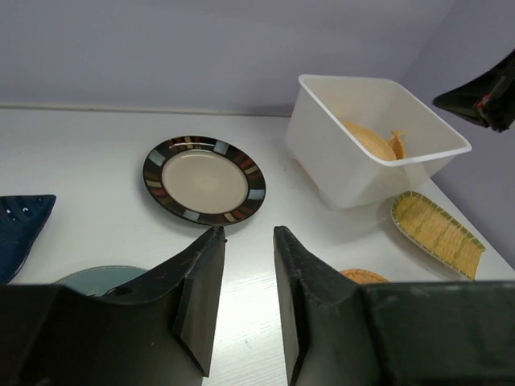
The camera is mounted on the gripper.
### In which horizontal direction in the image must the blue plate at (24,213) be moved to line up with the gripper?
right

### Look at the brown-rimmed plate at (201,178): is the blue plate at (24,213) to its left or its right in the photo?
left

